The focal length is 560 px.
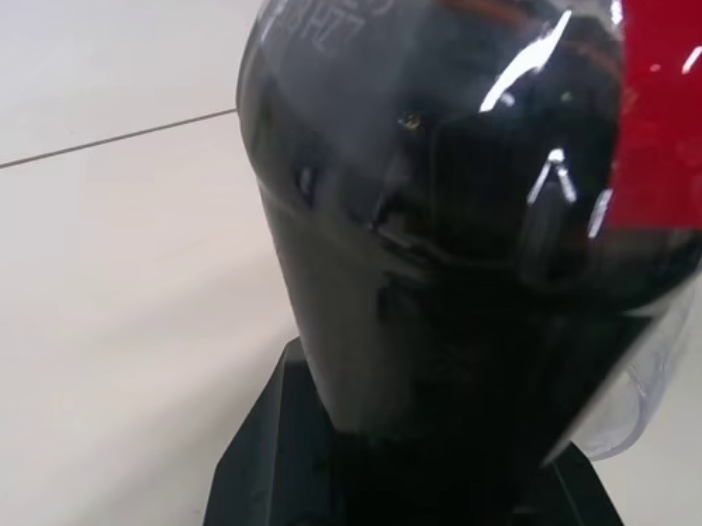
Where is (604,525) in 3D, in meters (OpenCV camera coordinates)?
(0.029, 0.030, 0.063)

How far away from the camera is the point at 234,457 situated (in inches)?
2.53

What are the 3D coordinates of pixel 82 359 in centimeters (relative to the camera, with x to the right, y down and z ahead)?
(-8.4, 3.0, 16.9)

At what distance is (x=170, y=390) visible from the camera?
167 millimetres

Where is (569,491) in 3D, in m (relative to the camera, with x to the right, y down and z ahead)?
(0.026, 0.027, 0.065)

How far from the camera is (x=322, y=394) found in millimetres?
64

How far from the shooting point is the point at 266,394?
7.1cm

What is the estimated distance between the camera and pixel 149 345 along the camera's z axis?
7.00 inches

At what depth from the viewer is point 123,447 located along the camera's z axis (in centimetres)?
15.1

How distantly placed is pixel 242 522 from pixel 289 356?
23 mm

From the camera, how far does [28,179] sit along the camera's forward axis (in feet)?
0.744

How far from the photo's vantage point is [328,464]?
6.1cm

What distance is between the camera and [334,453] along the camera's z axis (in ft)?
0.206
